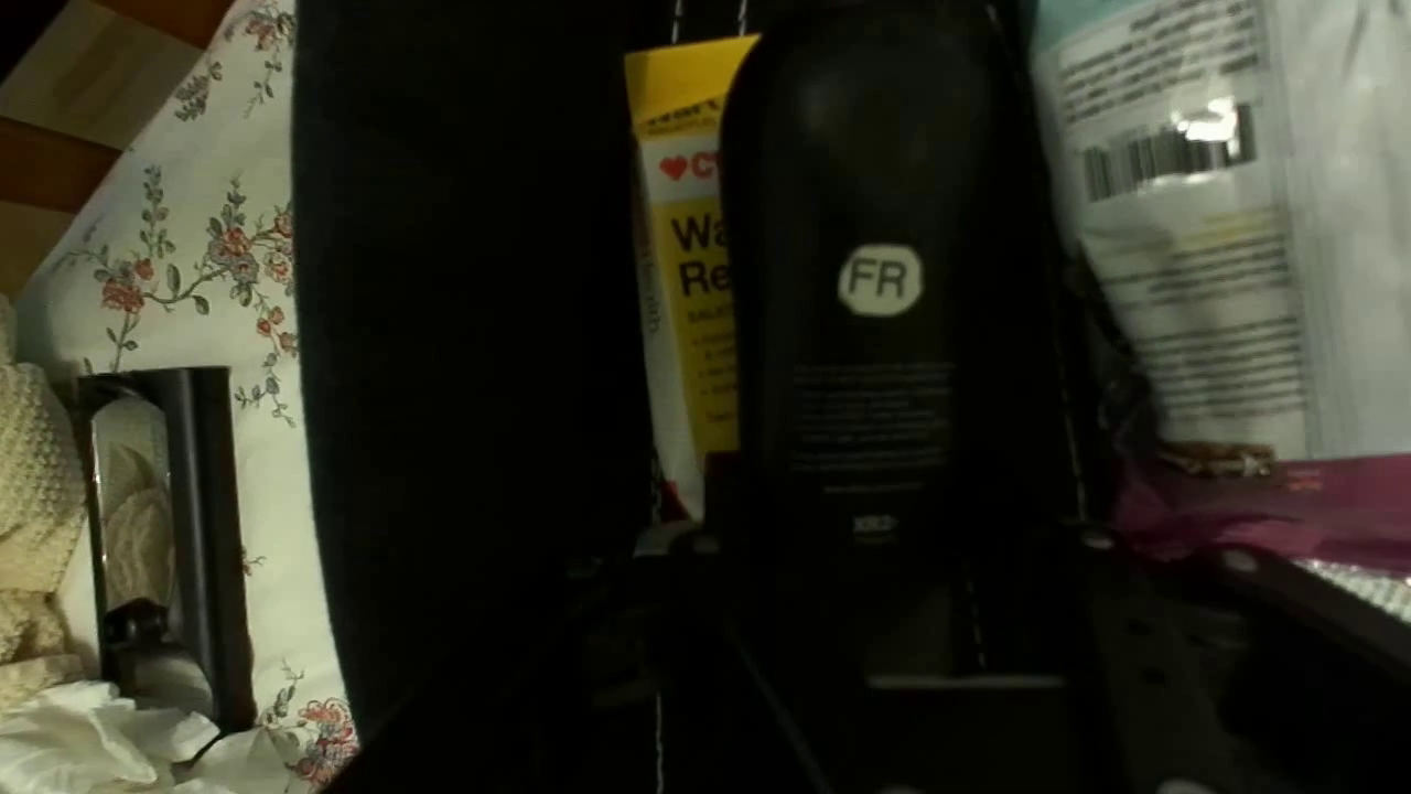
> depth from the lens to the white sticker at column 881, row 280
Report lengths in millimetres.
approximately 134 millimetres
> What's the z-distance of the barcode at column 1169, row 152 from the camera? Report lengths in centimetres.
approximately 12.4 centimetres
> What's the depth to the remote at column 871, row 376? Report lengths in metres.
approximately 0.138 metres
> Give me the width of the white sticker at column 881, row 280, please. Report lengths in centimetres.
approximately 1.4 centimetres
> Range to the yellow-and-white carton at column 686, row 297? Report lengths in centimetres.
approximately 16.2 centimetres
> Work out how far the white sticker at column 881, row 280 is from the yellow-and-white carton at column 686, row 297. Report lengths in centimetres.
approximately 4.3 centimetres
